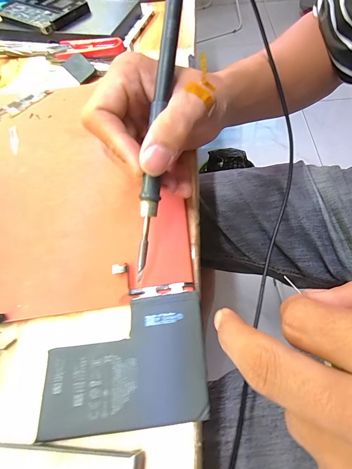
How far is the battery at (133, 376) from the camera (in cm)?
16.0
